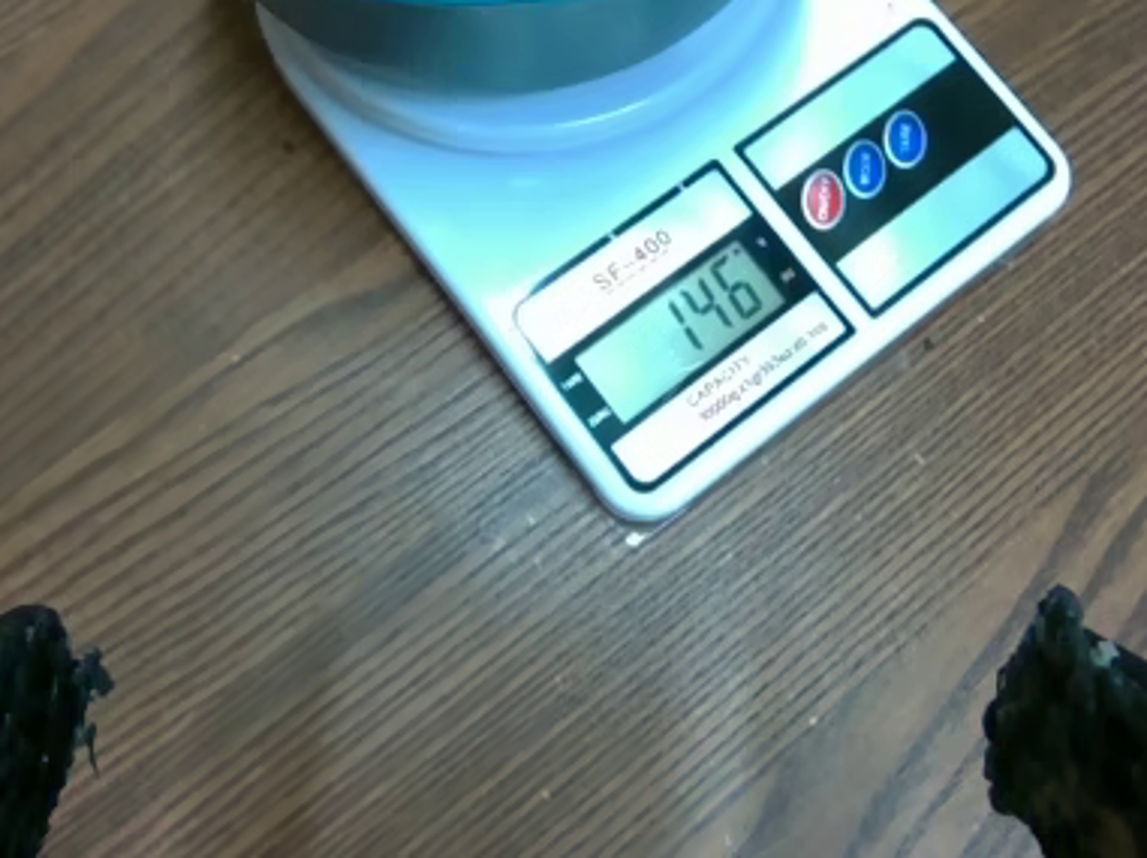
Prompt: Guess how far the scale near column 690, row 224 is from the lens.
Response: Close to 24.4 centimeters.

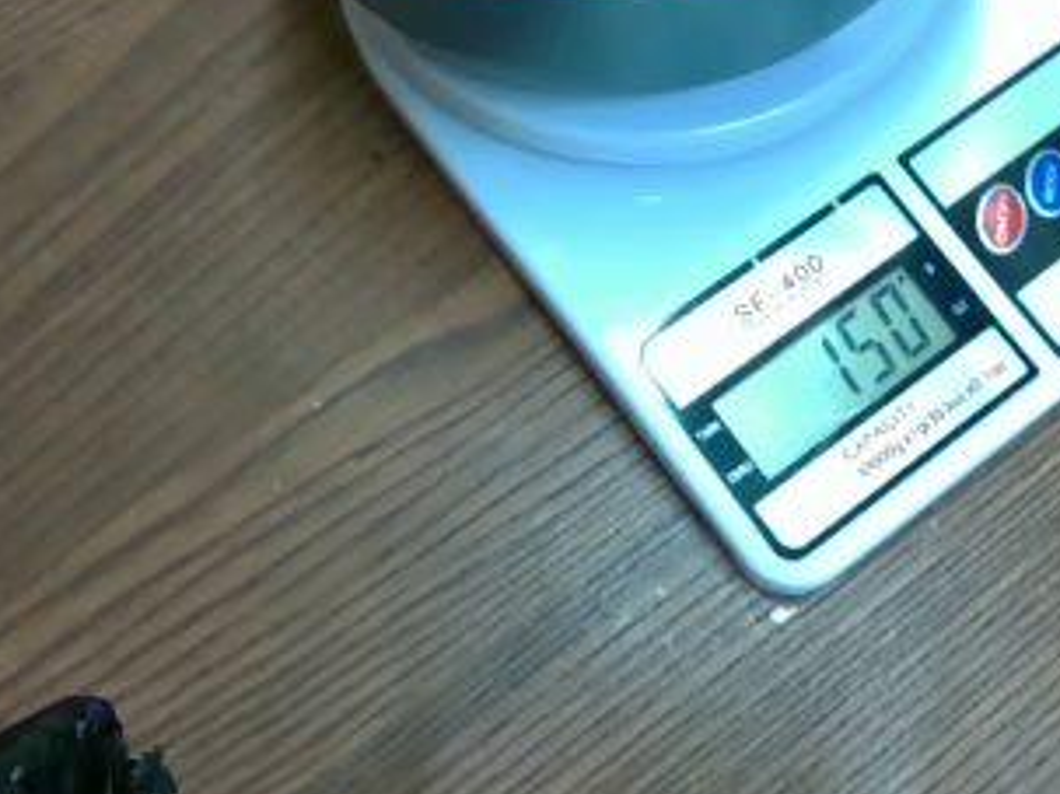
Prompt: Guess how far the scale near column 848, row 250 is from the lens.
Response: Close to 24.3 centimeters.

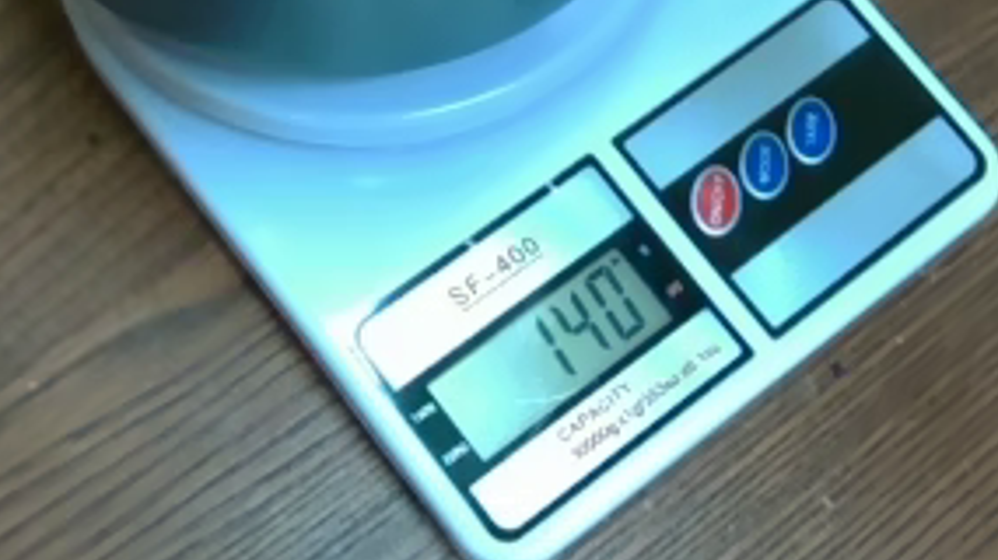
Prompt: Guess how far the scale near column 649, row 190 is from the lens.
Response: Close to 24.7 centimeters.

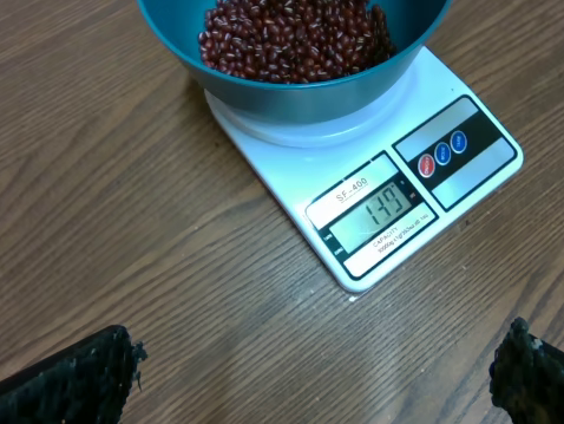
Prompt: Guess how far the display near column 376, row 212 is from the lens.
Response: Close to 23.9 centimeters.

